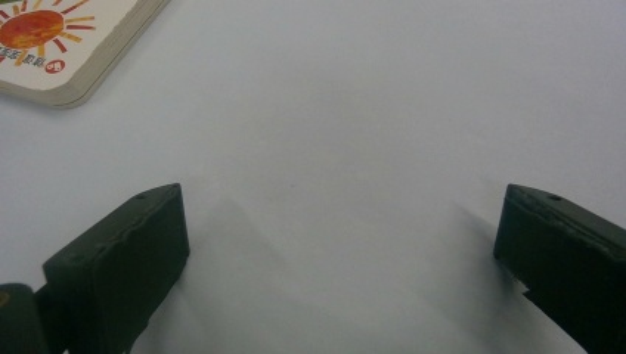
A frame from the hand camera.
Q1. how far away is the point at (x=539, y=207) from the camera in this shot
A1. About 7.0 cm from the camera.

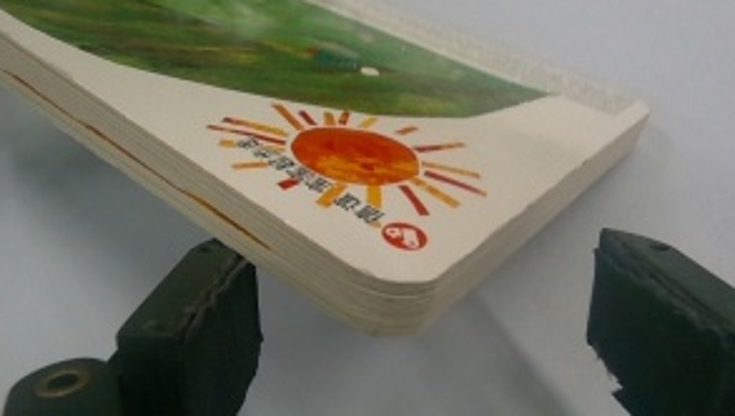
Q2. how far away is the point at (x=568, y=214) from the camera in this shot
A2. About 15.0 cm from the camera.

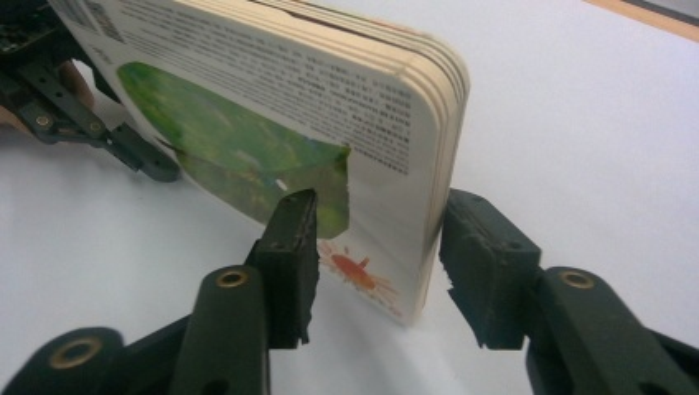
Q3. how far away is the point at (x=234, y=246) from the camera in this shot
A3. About 19.3 cm from the camera.

